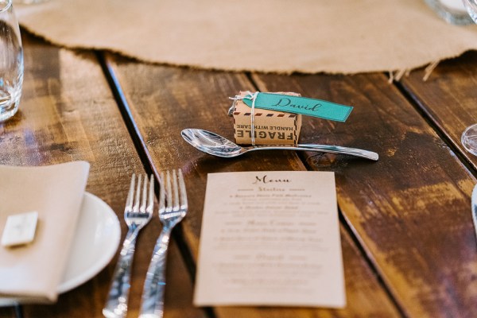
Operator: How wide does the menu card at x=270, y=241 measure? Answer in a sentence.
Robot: The estimated width of the menu card at x=270, y=241 is 0.105 m.
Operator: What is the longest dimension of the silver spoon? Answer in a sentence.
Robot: The span of the silver spoon along its longest direction is 0.177 m.
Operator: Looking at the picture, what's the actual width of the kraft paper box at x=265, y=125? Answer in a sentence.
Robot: In reality, the kraft paper box at x=265, y=125 is 0.059 m wide.
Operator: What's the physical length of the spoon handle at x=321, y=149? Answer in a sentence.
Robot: The longest visible dimension of the spoon handle at x=321, y=149 is 0.117 m.
